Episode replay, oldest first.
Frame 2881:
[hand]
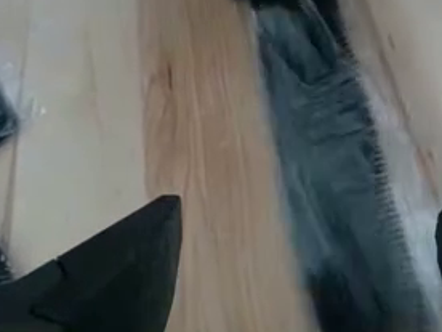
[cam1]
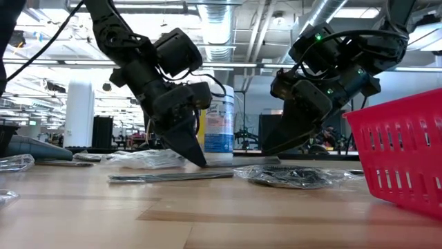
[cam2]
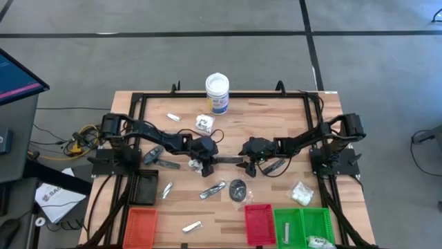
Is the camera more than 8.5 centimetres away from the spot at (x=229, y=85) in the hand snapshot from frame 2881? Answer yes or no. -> yes
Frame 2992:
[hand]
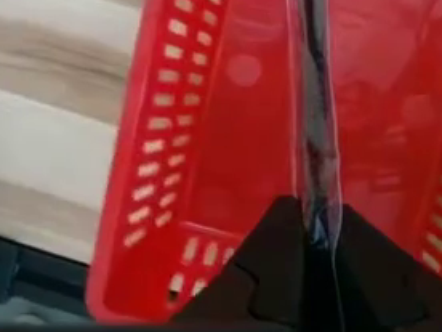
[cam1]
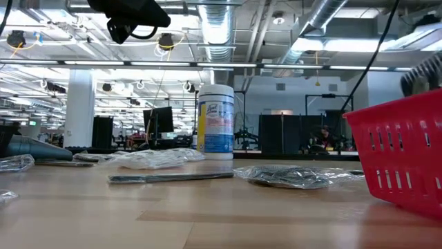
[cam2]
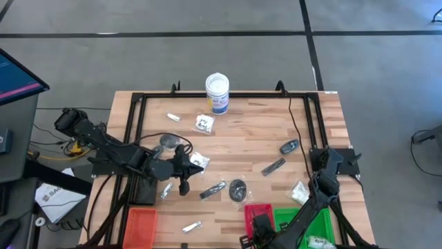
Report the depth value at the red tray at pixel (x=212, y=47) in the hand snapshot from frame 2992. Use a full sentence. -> From where the picture was taken, the red tray at pixel (x=212, y=47) in the hand snapshot from frame 2992 is about 17.9 centimetres away.
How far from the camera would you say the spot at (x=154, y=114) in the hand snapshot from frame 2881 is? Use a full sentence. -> The distance from the camera to the spot at (x=154, y=114) in the hand snapshot from frame 2881 is 16.5 centimetres.
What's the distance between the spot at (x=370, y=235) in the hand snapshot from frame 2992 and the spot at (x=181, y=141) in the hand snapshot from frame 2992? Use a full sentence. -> The real-world distance between the spot at (x=370, y=235) in the hand snapshot from frame 2992 and the spot at (x=181, y=141) in the hand snapshot from frame 2992 is approximately 10.2 centimetres.
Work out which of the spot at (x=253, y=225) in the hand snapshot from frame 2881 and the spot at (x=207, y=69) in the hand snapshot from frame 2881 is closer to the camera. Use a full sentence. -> Of the spot at (x=253, y=225) in the hand snapshot from frame 2881 and the spot at (x=207, y=69) in the hand snapshot from frame 2881, nearest the camera position is the spot at (x=253, y=225) in the hand snapshot from frame 2881.
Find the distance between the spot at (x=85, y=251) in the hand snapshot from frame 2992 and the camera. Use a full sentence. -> The image puts the spot at (x=85, y=251) in the hand snapshot from frame 2992 at a depth of 20.6 centimetres.
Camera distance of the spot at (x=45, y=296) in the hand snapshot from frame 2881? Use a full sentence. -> The camera sees the spot at (x=45, y=296) in the hand snapshot from frame 2881 at a depth of 6.7 centimetres.
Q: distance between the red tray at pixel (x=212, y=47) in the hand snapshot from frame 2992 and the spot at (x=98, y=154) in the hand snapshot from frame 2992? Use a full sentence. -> The segment joining the red tray at pixel (x=212, y=47) in the hand snapshot from frame 2992 and the spot at (x=98, y=154) in the hand snapshot from frame 2992 has a length of 6.0 centimetres.
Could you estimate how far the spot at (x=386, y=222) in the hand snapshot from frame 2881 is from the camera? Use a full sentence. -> From where the picture was taken, the spot at (x=386, y=222) in the hand snapshot from frame 2881 is about 13.1 centimetres away.
